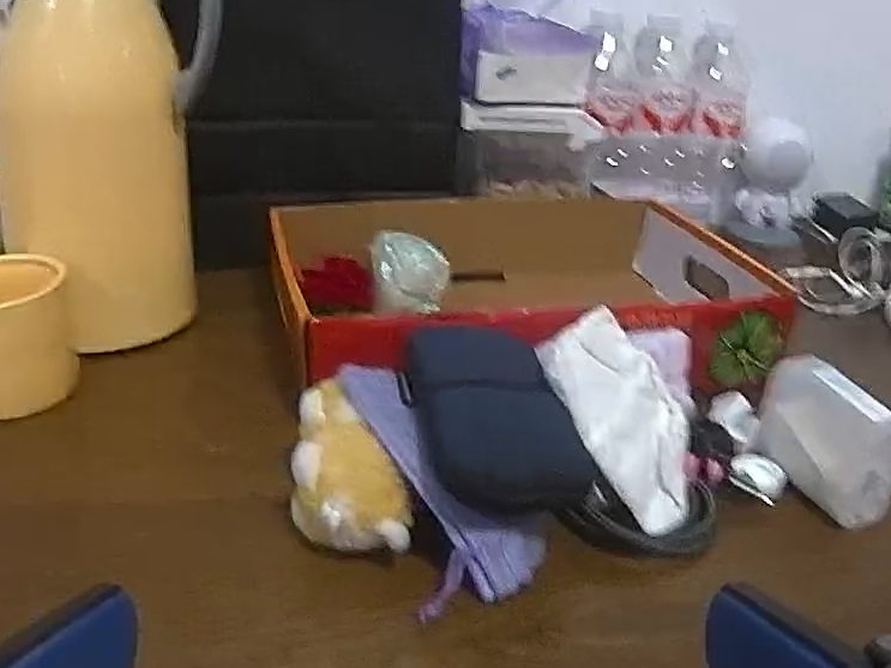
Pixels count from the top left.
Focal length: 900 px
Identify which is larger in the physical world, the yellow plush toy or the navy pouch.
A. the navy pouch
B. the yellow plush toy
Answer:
A
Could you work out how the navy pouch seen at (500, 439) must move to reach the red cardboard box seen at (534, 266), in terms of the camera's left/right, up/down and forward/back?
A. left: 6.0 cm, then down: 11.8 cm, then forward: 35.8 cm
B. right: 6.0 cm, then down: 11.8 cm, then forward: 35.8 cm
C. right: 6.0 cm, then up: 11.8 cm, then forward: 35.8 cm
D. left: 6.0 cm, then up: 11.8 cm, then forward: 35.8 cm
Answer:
C
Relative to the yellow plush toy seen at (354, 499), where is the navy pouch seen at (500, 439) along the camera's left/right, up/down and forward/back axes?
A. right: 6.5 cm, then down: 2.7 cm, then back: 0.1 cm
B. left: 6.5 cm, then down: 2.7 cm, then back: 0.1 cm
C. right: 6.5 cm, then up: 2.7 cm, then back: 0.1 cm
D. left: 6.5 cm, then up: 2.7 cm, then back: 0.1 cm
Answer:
C
